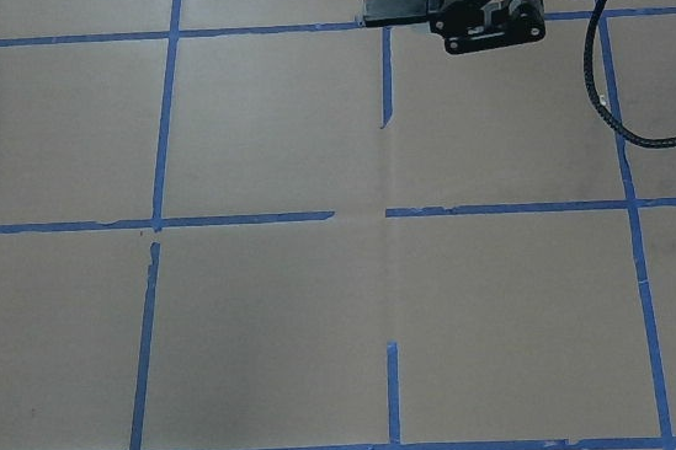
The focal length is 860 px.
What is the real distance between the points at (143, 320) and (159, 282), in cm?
4.1
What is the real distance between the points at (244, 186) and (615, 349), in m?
0.408
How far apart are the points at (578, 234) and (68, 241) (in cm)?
52.2
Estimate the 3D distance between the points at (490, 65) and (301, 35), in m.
0.220
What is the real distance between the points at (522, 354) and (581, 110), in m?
0.281
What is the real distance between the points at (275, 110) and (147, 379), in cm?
31.9
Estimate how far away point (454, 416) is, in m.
0.796
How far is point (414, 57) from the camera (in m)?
0.957
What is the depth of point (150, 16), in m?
1.001
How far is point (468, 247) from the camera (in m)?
0.862
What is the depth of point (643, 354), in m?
0.807
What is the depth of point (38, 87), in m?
0.975
